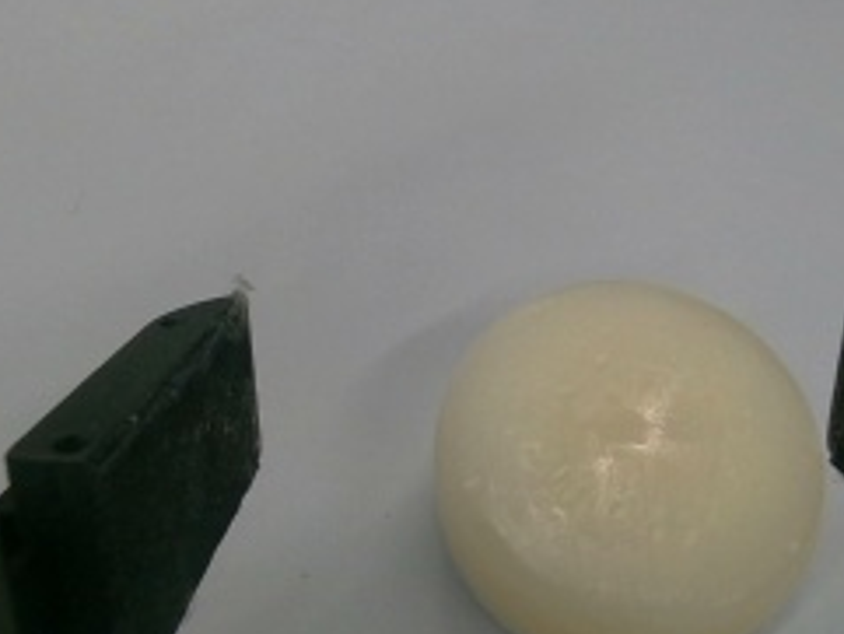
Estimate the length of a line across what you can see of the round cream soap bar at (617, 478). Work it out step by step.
Actual size ~ 6.4 cm
Endpoints: (436, 478), (824, 478)
Size in the image = 824 - 436 = 388 px
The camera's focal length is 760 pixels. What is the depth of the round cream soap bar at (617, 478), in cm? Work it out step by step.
Depth = focal length * actual size / size in the image = 760 * 6.4 / 388 = 12.5 cm
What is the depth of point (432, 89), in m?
0.219
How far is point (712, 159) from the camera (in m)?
0.207
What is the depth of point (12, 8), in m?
0.234
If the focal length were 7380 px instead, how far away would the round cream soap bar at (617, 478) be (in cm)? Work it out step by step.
Depth = focal length * actual size / size in the image = 7380 * 6.4 / 388 = 121.7 cm
